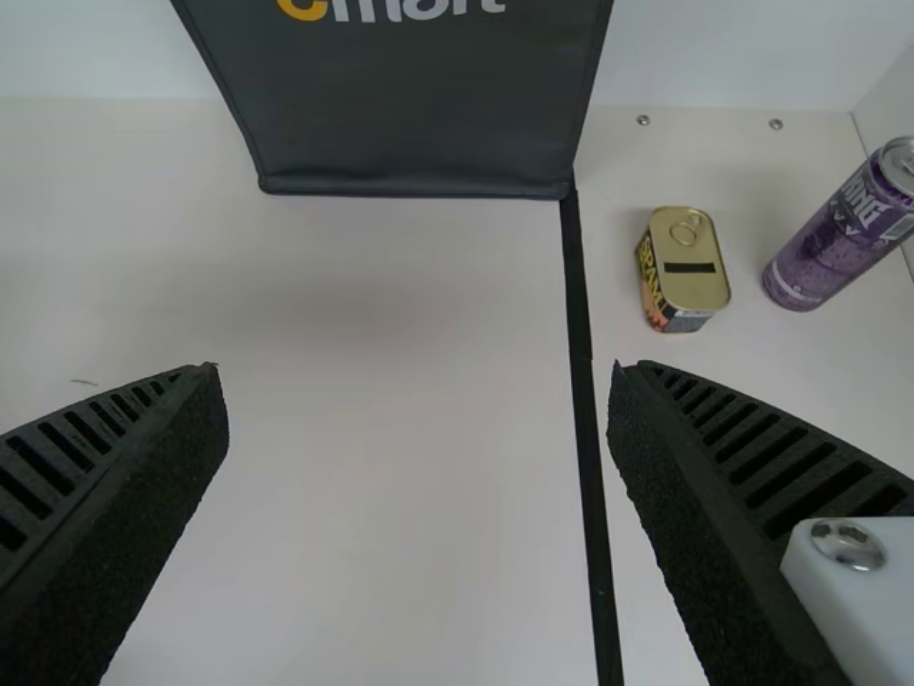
- the small can at pixel (680, 263) measured width: 6.6 cm
- the small can at pixel (680, 263) max extent: 10.9 cm
- deeper of the purple can at pixel (864, 222) and the small can at pixel (680, 263): the small can
